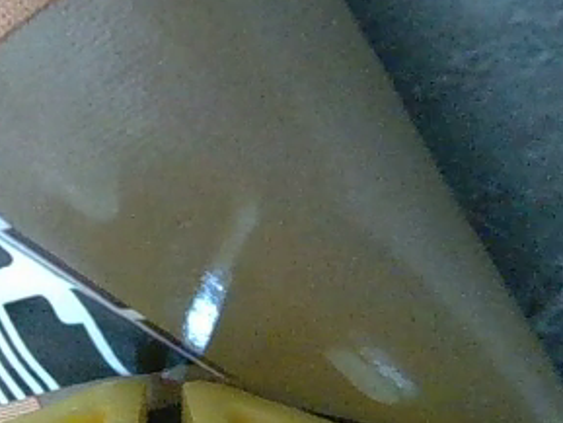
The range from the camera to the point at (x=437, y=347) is 6.8 cm.
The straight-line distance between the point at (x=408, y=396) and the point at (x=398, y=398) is 0.1 cm.
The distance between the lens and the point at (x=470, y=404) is 6.9 cm.
